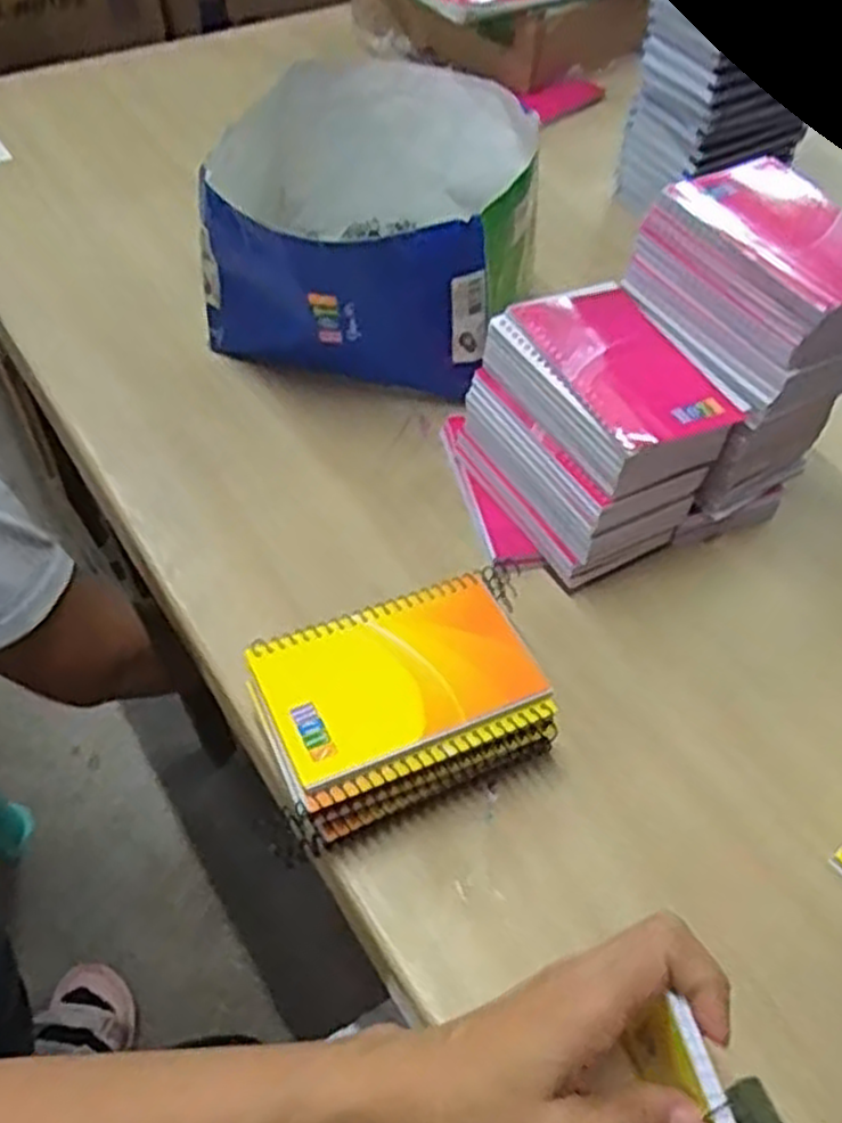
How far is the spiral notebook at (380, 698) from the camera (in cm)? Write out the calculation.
Opposite edges: (268, 728), (513, 625)
Real size ≈ 13.1 cm
Apparent size = √((513 − 268)² + (728 − 625)²) = 266 px
Focal length ≈ 880 px
Depth = focal length × real size / apparent size = 880 × 13.1 / 266 = 43.3 cm
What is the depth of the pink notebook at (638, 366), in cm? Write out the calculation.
Opposite edges: (550, 295), (709, 462)
Real size ≈ 13.0 cm
Apparent size = √((709 − 550)² + (462 − 295)²) = 231 px
Depth = focal length × real size / apparent size = 880 × 13.0 / 231 = 49.5 cm
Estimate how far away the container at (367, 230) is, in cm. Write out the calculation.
Opposite edges: (371, 58), (374, 384)
Real size ≈ 23.3 cm
Apparent size = √((374 − 371)² + (384 − 58)²) = 326 px
Depth = focal length × real size / apparent size = 880 × 23.3 / 326 = 62.9 cm
